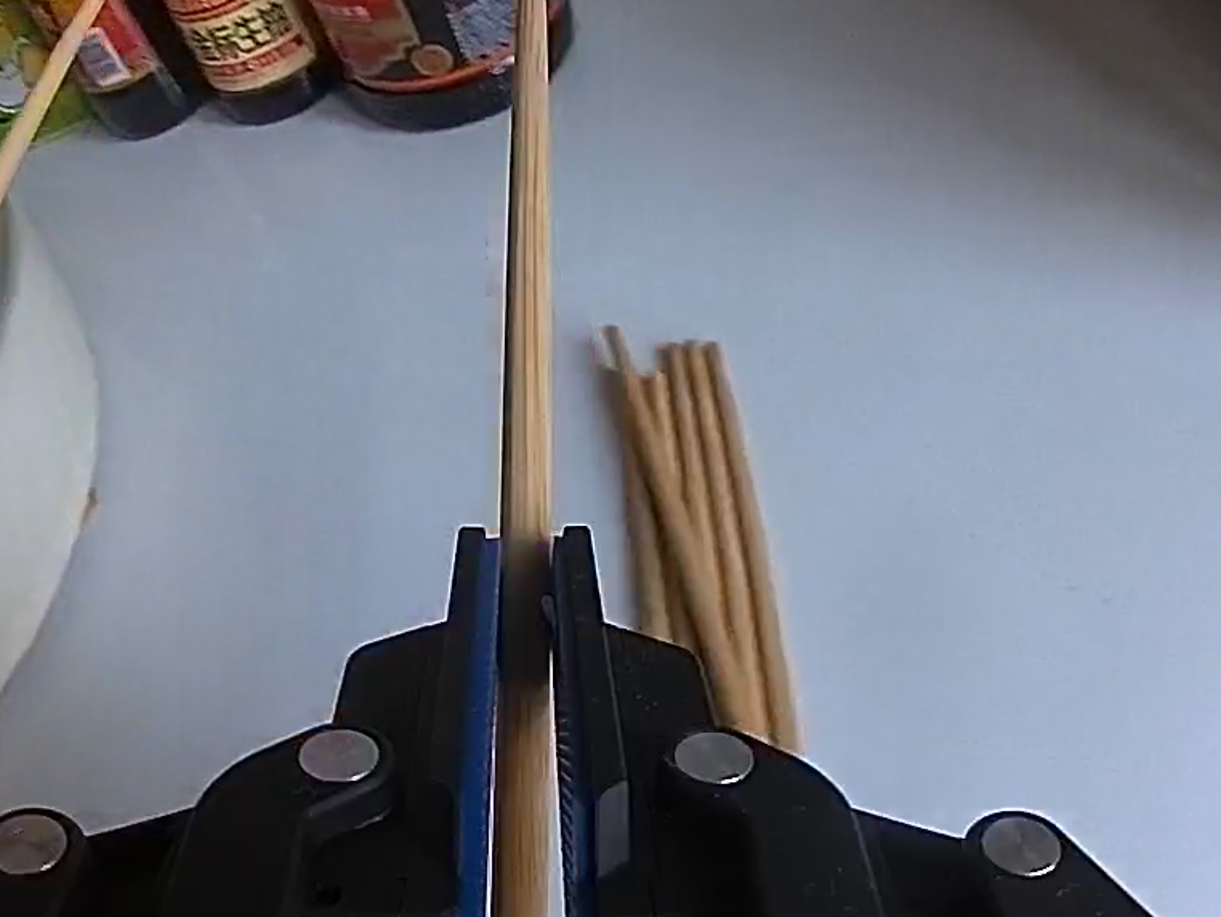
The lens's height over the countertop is 24.6 centimeters.
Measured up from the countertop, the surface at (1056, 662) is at 0.0 centimeters.
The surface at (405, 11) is 6.1 centimeters above the countertop.
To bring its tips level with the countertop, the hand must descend 12.5 centimeters.
